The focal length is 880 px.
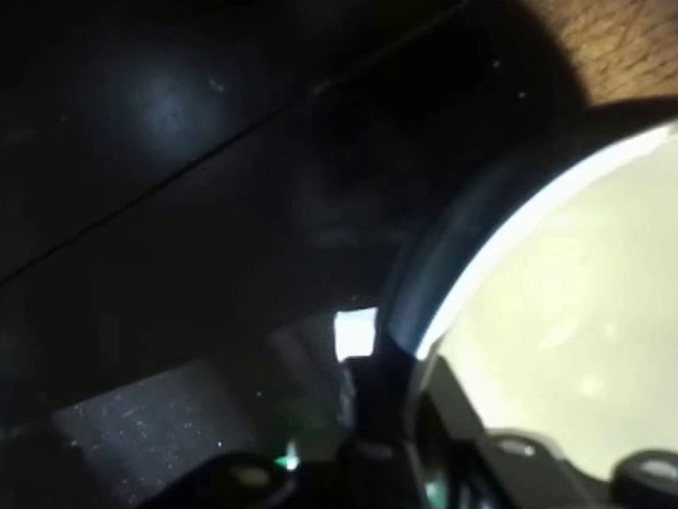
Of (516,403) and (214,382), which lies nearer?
(516,403)

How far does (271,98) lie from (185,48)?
24 mm

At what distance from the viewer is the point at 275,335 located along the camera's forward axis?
0.25 meters

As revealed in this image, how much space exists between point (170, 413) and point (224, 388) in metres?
0.02

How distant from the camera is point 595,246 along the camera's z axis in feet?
0.64

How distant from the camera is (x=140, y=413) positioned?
9.93 inches

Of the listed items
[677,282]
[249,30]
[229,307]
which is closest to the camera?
[677,282]

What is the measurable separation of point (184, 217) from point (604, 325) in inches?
4.18

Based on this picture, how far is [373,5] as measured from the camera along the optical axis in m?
0.22

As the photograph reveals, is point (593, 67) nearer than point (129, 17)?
No

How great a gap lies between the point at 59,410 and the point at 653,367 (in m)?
0.16

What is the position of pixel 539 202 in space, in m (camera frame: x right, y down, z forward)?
(0.032, -0.008, 0.149)

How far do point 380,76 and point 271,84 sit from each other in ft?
0.09

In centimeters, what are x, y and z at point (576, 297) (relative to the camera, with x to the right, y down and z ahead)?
(5.1, 1.0, 20.0)

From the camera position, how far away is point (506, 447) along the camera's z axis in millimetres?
130

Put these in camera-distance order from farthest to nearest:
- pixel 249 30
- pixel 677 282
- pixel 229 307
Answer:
pixel 229 307 → pixel 249 30 → pixel 677 282

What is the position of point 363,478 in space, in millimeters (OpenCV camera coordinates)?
(3, 30, 119)

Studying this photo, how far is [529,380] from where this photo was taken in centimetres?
20.3

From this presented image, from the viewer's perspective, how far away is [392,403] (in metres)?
0.15

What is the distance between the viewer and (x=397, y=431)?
13.6 centimetres

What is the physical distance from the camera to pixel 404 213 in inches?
9.54

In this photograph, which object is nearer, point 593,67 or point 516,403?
point 516,403
